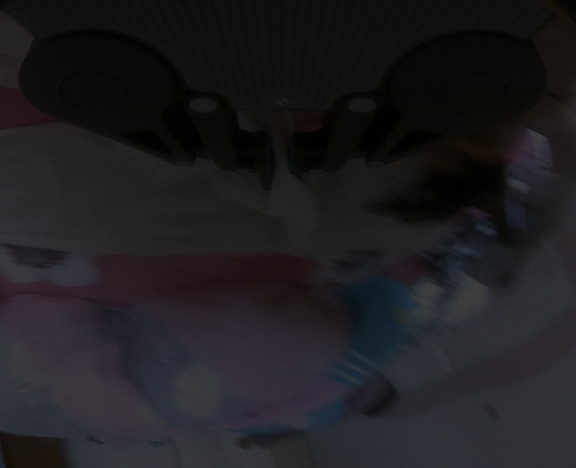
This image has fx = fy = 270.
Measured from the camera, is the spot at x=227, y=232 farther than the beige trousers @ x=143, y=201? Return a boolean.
True
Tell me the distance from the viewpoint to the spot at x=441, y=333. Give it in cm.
97.7 centimeters.
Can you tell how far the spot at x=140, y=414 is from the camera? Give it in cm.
32.2 centimeters.
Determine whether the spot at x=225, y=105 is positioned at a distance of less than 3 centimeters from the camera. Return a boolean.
False
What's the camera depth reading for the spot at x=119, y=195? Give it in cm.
24.2 centimeters.
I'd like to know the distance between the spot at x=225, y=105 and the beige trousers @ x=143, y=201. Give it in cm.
24.5 centimeters.
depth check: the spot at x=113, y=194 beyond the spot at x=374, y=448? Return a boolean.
False
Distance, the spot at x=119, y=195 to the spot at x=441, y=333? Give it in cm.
121.5 centimeters.
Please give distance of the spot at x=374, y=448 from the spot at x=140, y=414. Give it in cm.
162.8 centimeters.
